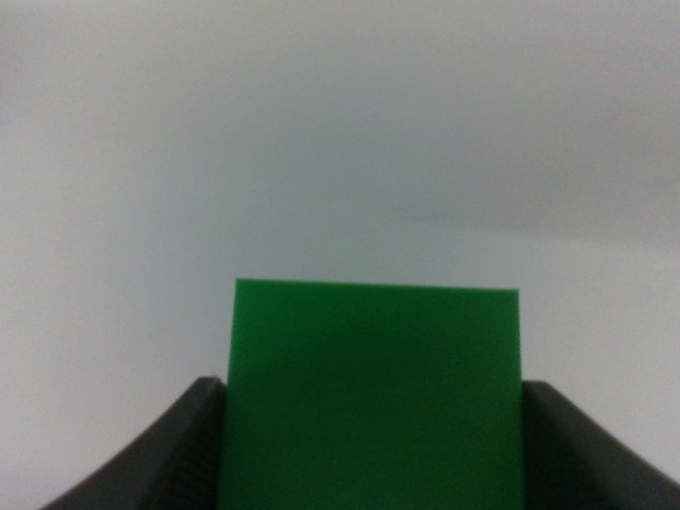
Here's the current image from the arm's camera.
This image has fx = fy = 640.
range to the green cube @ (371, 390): 110 millimeters
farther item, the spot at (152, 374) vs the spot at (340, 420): The spot at (152, 374)
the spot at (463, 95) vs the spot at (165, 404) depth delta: 48 millimeters
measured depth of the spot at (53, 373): 280 millimeters
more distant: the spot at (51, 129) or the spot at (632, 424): The spot at (51, 129)
